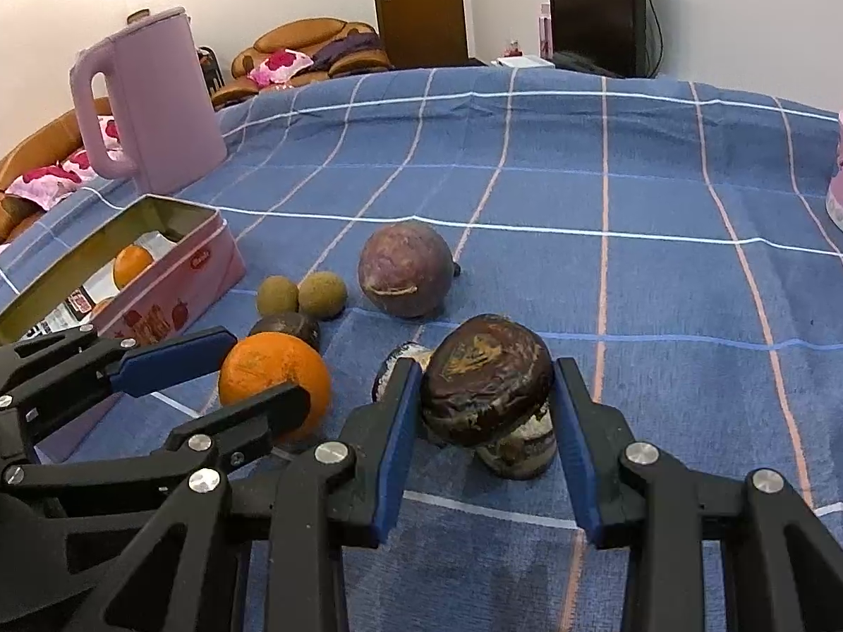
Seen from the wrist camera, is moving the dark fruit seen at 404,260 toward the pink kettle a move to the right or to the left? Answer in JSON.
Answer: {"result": "left"}
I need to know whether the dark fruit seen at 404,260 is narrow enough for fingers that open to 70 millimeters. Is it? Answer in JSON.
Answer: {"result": true}
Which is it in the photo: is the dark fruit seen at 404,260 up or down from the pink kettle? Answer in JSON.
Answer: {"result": "down"}
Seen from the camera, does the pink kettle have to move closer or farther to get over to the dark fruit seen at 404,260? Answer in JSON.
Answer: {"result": "closer"}
